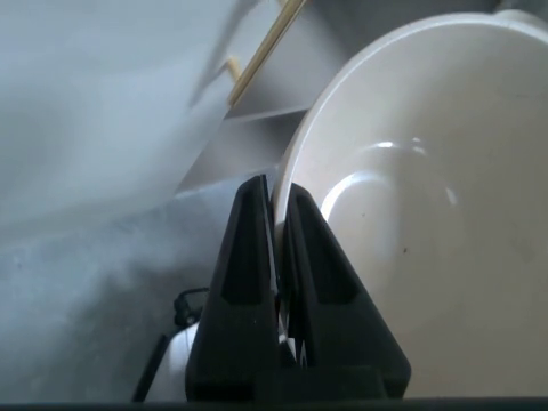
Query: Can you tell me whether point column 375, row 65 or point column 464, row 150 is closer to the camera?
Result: Point column 375, row 65
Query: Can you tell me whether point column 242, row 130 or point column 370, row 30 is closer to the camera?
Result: Point column 370, row 30
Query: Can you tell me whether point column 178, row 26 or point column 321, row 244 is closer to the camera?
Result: Point column 321, row 244
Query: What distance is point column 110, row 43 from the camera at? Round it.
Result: Approx. 0.22 metres
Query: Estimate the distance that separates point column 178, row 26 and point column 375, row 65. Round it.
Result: Approx. 0.17 metres
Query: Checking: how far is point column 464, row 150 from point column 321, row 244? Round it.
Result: Approx. 0.11 metres
